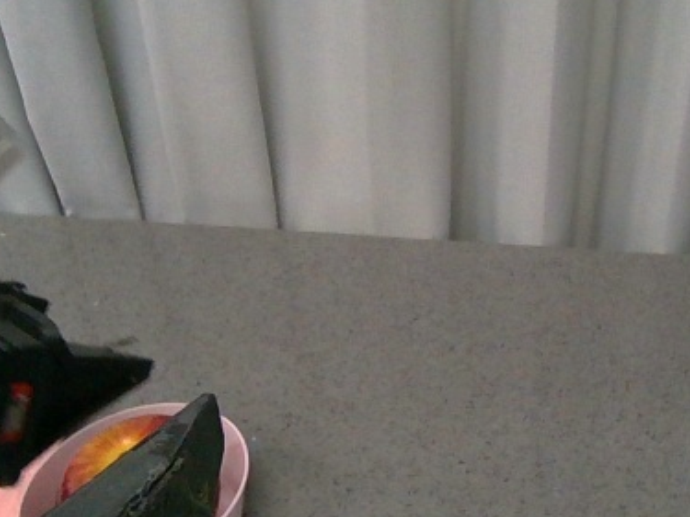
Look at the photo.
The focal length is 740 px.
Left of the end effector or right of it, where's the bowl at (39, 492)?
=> left
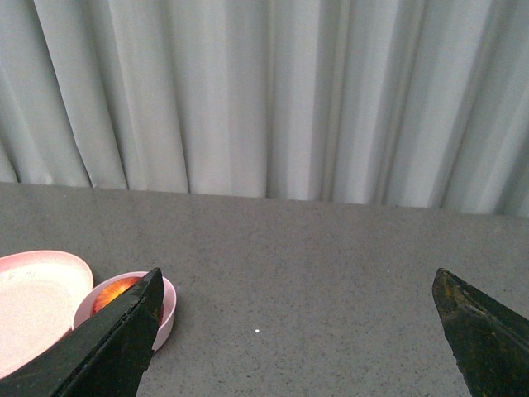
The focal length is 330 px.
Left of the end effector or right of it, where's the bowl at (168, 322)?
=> left
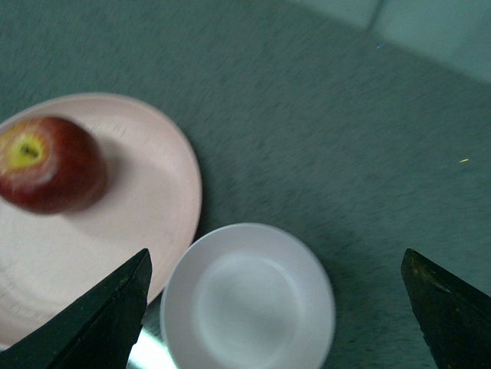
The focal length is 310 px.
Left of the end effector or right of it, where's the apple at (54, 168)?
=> left
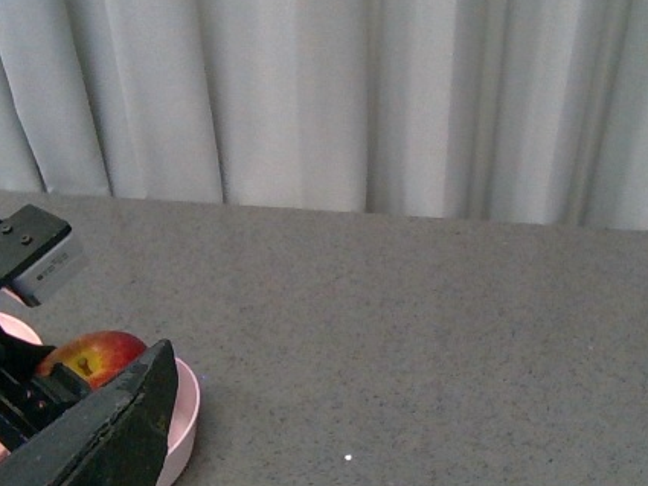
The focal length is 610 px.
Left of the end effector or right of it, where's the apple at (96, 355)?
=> left
